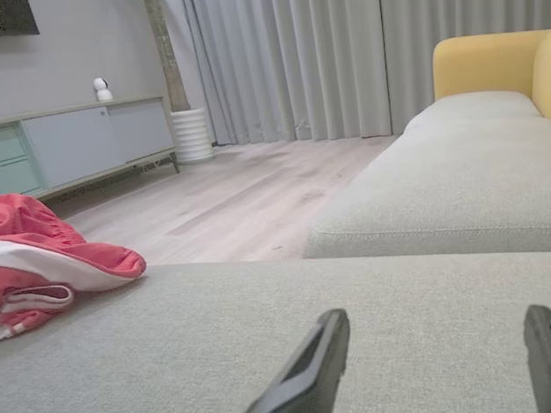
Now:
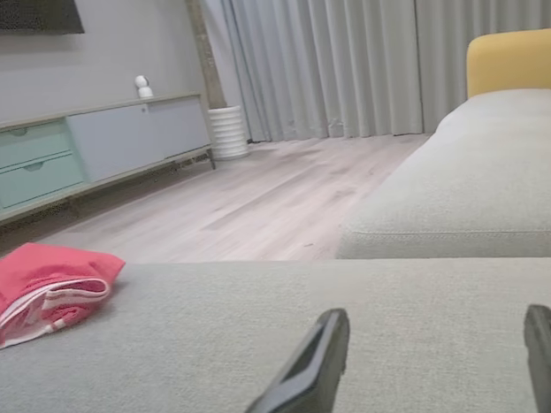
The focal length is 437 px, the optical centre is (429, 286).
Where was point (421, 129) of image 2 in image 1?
[389, 131]
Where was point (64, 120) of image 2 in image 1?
[18, 124]
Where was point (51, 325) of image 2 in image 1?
[10, 330]
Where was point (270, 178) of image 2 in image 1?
[236, 181]
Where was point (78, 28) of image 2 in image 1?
[32, 29]
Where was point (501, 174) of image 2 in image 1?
[465, 174]
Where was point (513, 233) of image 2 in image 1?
[476, 230]
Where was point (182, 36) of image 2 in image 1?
[142, 37]
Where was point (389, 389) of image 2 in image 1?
[349, 378]
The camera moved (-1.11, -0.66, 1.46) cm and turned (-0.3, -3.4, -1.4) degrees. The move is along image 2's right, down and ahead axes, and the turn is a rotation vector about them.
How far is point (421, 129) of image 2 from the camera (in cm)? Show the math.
Same point in image 1: (389, 131)
Lens distortion: small
With the camera's turn undone = (389, 131) rotated by (0.3, 3.4, 1.4) degrees = (419, 128)
Disparity in x = 419 - 421 = -2 px, too small to triangulate
Depth ≈ 384.9 cm
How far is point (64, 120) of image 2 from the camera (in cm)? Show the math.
Same point in image 1: (18, 124)
Lens distortion: too large to triangulate
Depth ≈ 201.1 cm
